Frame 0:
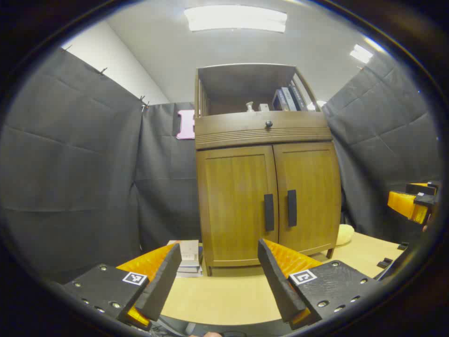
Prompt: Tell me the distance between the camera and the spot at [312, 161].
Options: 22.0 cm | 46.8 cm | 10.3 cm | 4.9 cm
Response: 46.8 cm

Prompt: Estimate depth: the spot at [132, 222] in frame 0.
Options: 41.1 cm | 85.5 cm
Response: 85.5 cm

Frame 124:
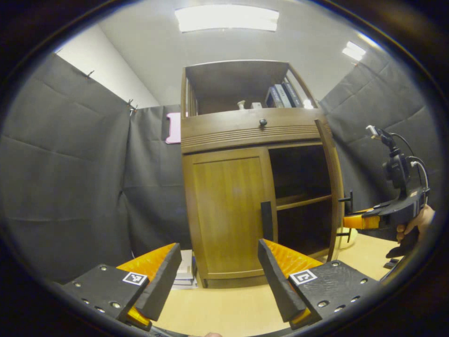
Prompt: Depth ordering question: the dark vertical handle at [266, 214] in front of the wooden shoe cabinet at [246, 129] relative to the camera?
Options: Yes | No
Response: Yes

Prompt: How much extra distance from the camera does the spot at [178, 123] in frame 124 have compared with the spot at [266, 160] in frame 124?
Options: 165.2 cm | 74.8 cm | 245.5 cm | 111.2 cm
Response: 74.8 cm

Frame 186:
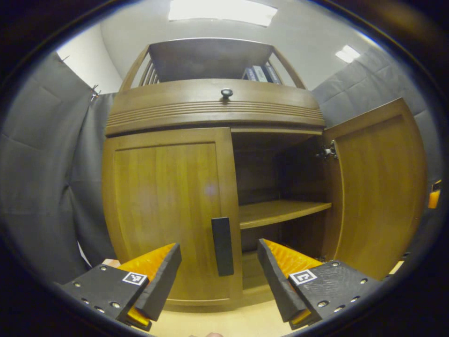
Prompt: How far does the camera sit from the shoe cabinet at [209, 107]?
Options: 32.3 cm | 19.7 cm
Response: 32.3 cm

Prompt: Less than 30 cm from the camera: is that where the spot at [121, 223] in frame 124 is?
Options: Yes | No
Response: No

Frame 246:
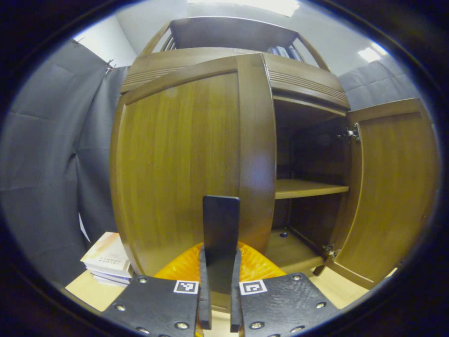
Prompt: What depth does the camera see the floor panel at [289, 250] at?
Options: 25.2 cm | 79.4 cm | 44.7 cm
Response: 44.7 cm

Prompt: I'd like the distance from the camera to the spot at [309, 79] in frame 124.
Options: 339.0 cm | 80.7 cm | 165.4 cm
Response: 165.4 cm

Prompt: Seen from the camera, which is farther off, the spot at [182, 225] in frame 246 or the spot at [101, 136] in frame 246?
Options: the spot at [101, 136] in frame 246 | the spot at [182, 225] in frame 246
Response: the spot at [101, 136] in frame 246

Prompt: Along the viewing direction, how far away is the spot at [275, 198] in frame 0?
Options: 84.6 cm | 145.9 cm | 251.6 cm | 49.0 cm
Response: 49.0 cm

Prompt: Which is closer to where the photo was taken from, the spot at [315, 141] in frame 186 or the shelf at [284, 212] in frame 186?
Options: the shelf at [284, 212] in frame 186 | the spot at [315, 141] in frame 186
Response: the shelf at [284, 212] in frame 186

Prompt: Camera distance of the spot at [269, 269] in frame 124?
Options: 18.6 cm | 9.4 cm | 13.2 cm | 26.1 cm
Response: 9.4 cm

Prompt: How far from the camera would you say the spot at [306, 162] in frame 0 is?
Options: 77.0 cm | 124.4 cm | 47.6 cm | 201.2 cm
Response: 47.6 cm

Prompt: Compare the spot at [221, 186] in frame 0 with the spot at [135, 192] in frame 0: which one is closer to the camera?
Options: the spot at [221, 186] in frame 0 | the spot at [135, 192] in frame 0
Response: the spot at [221, 186] in frame 0

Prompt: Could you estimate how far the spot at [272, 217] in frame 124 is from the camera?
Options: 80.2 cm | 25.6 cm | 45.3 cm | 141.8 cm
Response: 45.3 cm

